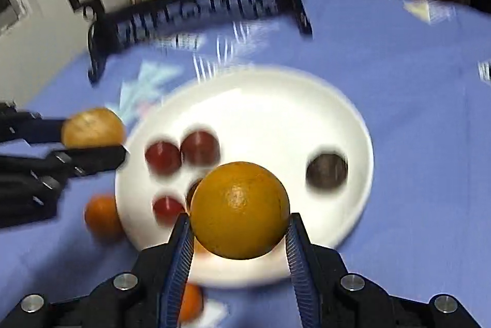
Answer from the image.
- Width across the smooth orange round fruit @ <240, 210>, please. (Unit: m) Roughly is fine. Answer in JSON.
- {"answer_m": 0.04}
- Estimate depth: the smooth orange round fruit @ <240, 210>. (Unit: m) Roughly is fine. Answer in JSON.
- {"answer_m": 0.10}
